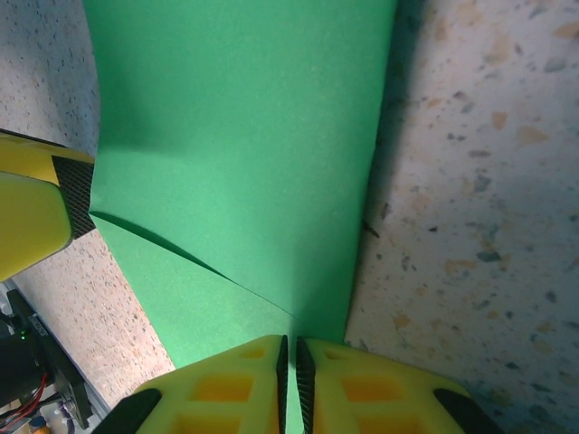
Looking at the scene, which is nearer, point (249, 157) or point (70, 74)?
point (249, 157)

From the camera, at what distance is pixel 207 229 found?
0.326ft

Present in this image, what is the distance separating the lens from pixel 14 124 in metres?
0.214

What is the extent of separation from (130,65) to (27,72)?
0.365 ft

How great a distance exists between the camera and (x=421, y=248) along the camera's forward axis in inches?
2.47

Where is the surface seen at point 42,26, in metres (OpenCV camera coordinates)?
(-0.101, -0.079, 0.143)

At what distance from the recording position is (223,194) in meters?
0.090

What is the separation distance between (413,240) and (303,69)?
0.036 m

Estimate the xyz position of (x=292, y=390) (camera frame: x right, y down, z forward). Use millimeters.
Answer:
(1, 47, 98)

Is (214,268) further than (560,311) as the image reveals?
Yes

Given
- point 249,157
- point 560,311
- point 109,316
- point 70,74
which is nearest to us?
point 560,311

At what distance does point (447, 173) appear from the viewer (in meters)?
0.056

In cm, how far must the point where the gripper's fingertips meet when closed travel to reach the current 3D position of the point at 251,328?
1.6

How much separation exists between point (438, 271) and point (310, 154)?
3.2 cm

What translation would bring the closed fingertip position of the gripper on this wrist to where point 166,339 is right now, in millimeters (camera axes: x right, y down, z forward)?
(-53, 15, 53)

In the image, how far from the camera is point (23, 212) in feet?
0.246

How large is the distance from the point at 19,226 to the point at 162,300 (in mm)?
68

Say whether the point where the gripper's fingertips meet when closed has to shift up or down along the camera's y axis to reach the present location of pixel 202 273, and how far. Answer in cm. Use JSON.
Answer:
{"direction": "up", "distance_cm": 1.8}

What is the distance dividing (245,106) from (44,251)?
0.182 feet

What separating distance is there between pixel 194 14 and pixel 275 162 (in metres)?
0.038

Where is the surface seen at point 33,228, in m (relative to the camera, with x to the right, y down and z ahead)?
(-0.056, 0.002, 0.077)

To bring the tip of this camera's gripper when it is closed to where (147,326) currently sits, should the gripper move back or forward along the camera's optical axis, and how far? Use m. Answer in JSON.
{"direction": "forward", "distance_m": 0.072}

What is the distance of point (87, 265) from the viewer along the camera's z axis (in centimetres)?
20.1

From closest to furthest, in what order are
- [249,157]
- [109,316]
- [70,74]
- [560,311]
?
1. [560,311]
2. [249,157]
3. [70,74]
4. [109,316]

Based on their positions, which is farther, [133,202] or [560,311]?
[133,202]

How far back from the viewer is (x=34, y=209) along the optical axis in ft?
0.253

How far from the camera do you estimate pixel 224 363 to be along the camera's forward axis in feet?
0.237
